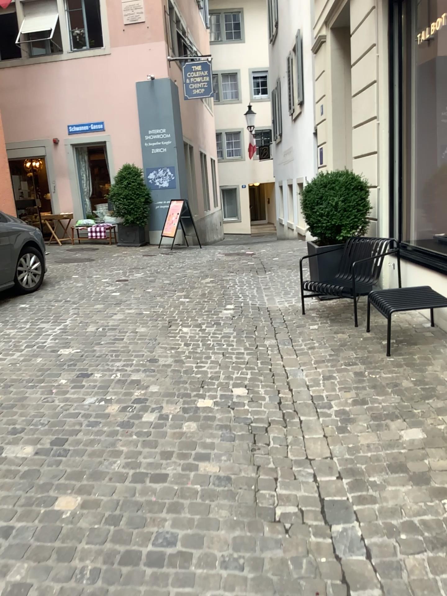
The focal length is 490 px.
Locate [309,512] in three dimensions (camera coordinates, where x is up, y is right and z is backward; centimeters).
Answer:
(-100, 39, -224)

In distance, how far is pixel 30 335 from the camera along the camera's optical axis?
15.1ft

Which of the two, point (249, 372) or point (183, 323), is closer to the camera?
point (249, 372)

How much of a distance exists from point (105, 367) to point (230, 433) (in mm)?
1369

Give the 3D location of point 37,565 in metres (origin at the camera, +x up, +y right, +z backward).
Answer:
(-1.07, -0.72, -1.92)

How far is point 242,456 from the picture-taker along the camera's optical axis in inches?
106

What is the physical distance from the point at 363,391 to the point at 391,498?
3.64 ft

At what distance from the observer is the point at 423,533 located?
205cm

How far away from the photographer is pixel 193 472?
2.53 meters

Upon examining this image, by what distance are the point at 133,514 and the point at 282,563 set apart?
0.69 metres

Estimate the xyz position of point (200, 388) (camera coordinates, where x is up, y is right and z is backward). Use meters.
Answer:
(-0.69, -0.16, -3.50)

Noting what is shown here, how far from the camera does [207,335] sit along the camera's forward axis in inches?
181

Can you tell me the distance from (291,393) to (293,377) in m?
0.26

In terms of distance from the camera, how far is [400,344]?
4078mm

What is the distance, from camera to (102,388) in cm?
349

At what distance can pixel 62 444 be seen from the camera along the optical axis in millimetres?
2781

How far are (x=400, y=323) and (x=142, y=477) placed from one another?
298 cm

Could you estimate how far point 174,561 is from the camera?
1.95m

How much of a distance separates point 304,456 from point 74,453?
125 centimetres
